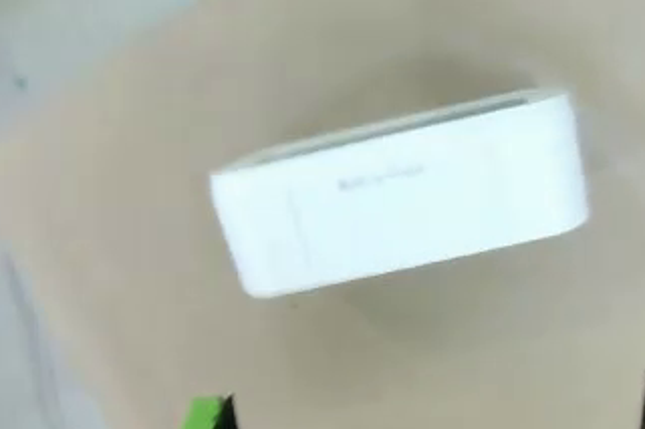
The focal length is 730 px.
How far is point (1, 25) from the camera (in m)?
1.32
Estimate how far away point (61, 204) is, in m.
0.34
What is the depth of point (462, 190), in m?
0.25
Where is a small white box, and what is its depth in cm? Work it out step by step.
Position in the image: (460, 180)
Opposite edges: (224, 233), (578, 154)
Apparent size = sqrt((578 - 224)**2 + (233 - 154)**2) = 363 px
True size ~ 13.2 cm
Distance = focal length * true size / apparent size = 730 * 13.2 / 363 = 26.5 cm
